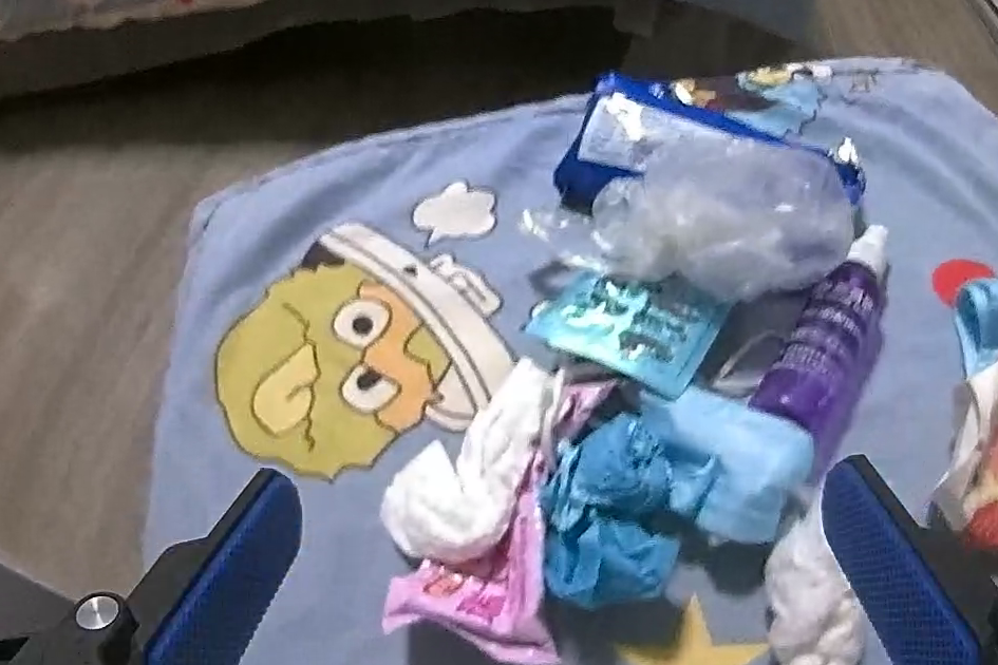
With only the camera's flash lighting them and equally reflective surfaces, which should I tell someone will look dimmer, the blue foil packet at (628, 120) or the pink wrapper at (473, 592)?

The blue foil packet.

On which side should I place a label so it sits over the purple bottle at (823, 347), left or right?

Right.

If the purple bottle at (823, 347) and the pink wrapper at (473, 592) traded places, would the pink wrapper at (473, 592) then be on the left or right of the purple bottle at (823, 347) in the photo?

Right.

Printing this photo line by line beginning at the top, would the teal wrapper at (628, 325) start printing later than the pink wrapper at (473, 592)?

No.

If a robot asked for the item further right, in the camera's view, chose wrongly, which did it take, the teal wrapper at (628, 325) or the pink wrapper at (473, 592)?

The pink wrapper.

